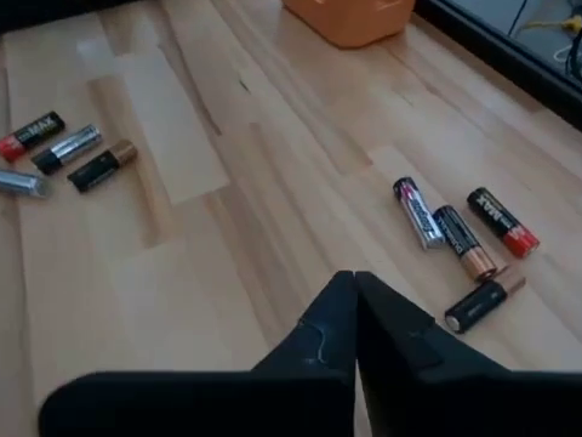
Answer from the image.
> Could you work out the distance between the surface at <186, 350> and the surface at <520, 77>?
32.7 centimetres
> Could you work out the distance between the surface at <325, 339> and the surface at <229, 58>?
34.7 centimetres
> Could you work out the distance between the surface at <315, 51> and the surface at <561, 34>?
208.5 centimetres
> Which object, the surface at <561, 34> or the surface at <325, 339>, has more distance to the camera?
The surface at <561, 34>
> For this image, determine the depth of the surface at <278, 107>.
31.9 centimetres
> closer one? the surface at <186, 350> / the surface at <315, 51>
The surface at <186, 350>
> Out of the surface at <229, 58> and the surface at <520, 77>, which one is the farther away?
The surface at <229, 58>
